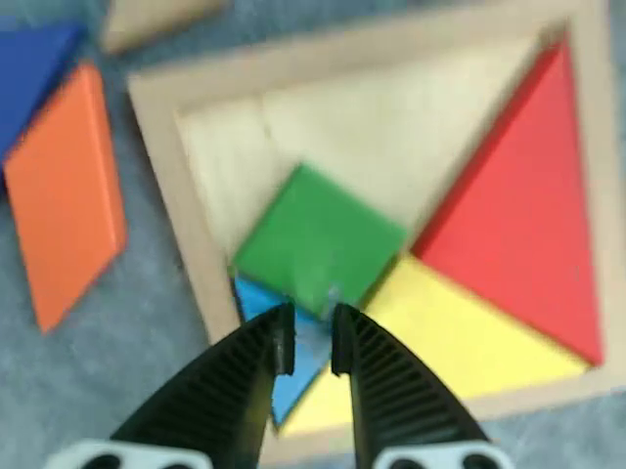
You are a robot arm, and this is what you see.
Question: Find the distance between the green square @ x=318, y=239 and the camera. [inches] Digits only.
Answer: 4.7

Question: Guess how far the spot at x=532, y=310 is from the lens. [inches] Digits only.
Answer: 5.0

Question: The spot at x=452, y=252 is how far from the camera, in inches? Digits only.
Answer: 4.8

Question: In this picture, how far from the camera is the spot at x=131, y=67, in inches? Digits only.
Answer: 4.6

